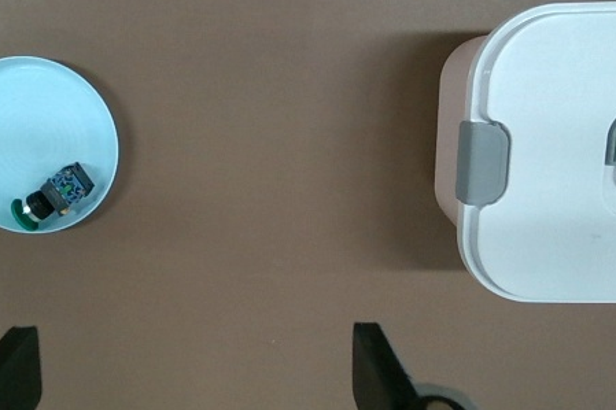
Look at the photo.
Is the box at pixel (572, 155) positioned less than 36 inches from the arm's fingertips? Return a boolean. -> true
